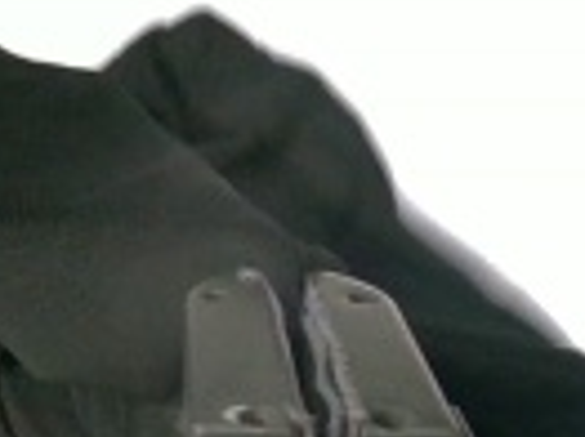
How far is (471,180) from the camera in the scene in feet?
0.896

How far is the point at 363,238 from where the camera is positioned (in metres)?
0.267

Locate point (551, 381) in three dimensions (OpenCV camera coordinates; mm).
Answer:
(51, 33, 200)

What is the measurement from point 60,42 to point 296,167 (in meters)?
0.131

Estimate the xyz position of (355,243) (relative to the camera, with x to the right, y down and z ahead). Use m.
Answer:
(0.016, 0.007, 0.265)

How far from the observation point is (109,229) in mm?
185

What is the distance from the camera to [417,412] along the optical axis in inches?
3.15

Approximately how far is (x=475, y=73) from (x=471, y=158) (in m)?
0.031

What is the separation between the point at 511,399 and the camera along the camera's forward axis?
0.199 meters

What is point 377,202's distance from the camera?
274mm

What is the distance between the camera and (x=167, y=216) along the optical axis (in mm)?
186

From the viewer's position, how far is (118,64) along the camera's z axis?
12.77 inches

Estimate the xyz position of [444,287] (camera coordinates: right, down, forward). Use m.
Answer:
(0.038, 0.018, 0.254)

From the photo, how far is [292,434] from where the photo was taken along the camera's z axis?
78 millimetres
